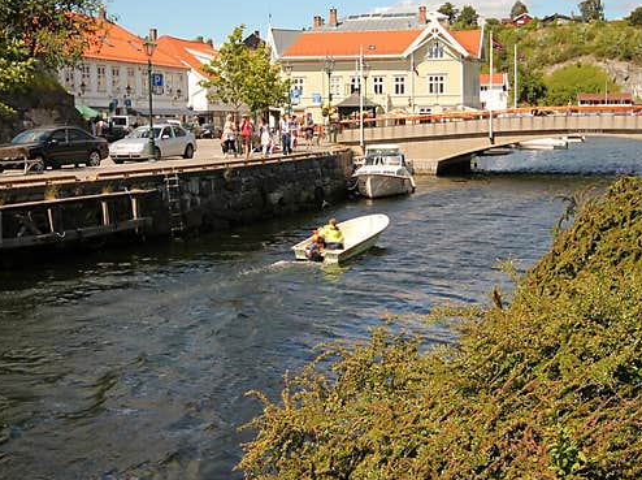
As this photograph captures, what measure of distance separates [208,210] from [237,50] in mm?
35481

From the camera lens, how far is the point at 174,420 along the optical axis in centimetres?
1328

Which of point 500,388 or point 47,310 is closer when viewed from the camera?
point 500,388

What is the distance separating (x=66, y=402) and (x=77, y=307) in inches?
279

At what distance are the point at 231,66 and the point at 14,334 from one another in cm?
5169

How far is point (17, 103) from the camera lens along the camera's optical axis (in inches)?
1974

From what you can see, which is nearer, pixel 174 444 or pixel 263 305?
pixel 174 444

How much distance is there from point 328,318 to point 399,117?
44577 mm

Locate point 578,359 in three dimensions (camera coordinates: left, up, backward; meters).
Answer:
(-2.19, -1.02, -6.98)

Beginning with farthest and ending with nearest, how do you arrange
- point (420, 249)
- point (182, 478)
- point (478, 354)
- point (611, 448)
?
point (420, 249)
point (182, 478)
point (478, 354)
point (611, 448)

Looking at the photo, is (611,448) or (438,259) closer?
(611,448)

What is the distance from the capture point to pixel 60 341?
58.6 ft

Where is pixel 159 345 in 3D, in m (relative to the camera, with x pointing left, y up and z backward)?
(3.51, -2.28, -17.73)

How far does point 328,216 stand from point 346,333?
24.4 m

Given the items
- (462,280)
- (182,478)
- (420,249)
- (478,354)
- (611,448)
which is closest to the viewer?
(611,448)

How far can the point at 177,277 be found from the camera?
25290mm

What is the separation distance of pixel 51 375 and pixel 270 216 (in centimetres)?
2571

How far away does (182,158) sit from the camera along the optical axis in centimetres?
4614

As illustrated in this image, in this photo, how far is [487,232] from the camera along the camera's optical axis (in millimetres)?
35247

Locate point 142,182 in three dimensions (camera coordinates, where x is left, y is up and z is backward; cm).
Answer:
(688, 220, -3145)

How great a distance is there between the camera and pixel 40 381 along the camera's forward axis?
15.2 meters

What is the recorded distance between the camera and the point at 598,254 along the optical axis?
12549 mm

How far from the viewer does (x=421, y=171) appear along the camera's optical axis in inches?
2528
